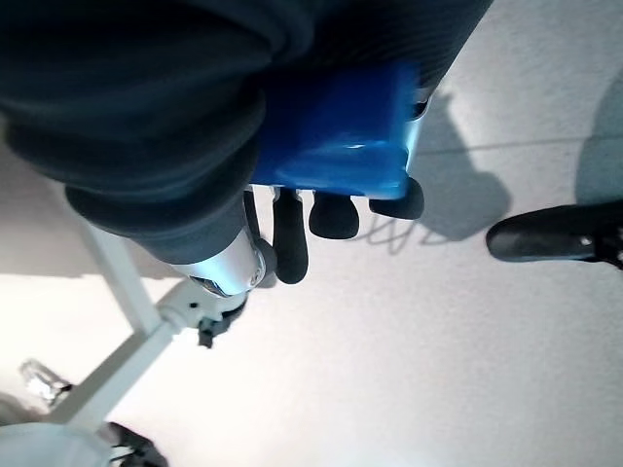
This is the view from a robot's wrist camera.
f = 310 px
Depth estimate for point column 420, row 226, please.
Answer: Looking through the camera, point column 420, row 226 is about 46.0 cm away.
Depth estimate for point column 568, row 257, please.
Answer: Looking through the camera, point column 568, row 257 is about 40.3 cm away.
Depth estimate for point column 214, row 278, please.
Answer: Looking through the camera, point column 214, row 278 is about 10.9 cm away.
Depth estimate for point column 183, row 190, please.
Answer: Looking through the camera, point column 183, row 190 is about 6.3 cm away.
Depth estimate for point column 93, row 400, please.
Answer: Looking through the camera, point column 93, row 400 is about 30.8 cm away.
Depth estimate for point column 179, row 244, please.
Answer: Looking through the camera, point column 179, row 244 is about 7.9 cm away.
